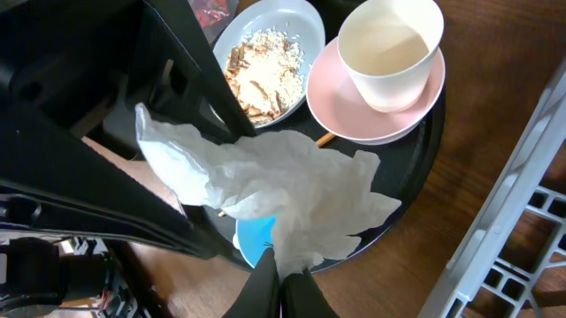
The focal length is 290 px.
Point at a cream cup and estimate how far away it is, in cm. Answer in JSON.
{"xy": [387, 26], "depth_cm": 24.3}
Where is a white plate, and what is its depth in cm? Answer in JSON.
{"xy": [287, 14], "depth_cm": 38.3}
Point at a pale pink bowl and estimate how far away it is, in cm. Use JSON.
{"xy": [342, 113], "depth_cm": 29.7}
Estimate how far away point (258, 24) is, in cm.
40.9
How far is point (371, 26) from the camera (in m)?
0.24
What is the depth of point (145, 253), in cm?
44.3
